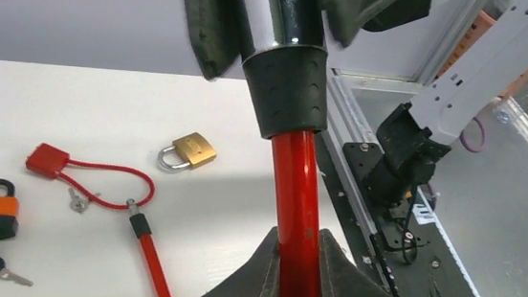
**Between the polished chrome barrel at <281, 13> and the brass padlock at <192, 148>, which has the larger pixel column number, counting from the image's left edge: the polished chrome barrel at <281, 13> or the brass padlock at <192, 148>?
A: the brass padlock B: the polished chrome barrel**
B

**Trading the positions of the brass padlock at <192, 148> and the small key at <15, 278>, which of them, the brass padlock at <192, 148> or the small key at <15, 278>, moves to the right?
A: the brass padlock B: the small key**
B

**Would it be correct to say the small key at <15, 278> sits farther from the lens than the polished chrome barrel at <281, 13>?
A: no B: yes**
B

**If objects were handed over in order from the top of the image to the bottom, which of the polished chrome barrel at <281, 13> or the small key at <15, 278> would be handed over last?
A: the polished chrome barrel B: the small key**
B

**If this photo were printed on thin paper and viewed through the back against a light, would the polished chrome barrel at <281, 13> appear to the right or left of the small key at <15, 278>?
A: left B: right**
A

